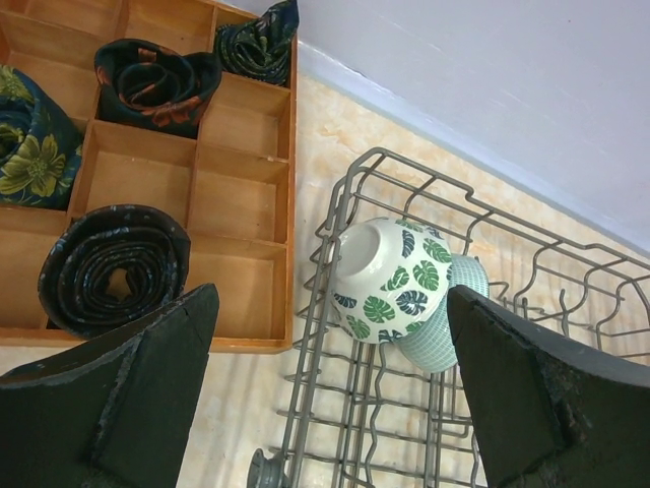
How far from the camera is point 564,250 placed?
1.788 ft

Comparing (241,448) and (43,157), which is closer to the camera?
(43,157)

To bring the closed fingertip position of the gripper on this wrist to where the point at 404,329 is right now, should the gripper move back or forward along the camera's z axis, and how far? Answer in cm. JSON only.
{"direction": "forward", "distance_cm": 16.7}

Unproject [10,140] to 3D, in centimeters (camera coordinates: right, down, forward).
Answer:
(-23.3, -7.6, 28.6)

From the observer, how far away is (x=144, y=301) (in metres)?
0.290

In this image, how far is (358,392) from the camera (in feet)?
1.225

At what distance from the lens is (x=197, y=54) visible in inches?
13.76

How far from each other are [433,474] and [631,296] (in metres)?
0.434

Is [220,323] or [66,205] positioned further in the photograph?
[220,323]

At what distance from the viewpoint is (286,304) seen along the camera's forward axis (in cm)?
32.6

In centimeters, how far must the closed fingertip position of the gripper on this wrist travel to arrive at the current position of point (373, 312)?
16.9

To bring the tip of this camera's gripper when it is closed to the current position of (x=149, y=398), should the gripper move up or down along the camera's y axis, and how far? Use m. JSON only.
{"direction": "down", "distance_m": 0.020}

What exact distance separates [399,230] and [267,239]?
0.134 meters

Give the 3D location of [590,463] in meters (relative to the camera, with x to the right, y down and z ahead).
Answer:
(0.043, 0.036, 0.065)

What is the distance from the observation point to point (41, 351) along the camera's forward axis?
0.951 feet

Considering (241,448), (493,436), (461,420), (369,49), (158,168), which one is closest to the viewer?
(493,436)

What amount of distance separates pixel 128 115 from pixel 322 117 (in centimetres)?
22.8

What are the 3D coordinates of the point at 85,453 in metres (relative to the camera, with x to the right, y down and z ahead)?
(-0.047, 0.040, 0.076)

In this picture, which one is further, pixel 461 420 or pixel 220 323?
pixel 461 420

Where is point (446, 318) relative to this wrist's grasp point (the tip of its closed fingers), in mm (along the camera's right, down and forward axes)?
(92, 40, 167)

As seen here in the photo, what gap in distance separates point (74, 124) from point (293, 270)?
0.691ft

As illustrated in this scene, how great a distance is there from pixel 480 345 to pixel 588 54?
1.493ft

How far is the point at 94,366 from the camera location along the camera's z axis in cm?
8.0

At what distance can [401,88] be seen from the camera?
0.518 m

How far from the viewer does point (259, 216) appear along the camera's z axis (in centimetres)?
39.2

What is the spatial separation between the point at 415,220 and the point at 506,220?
0.495 feet

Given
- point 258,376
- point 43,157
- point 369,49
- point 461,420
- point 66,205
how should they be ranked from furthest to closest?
point 369,49
point 461,420
point 258,376
point 66,205
point 43,157
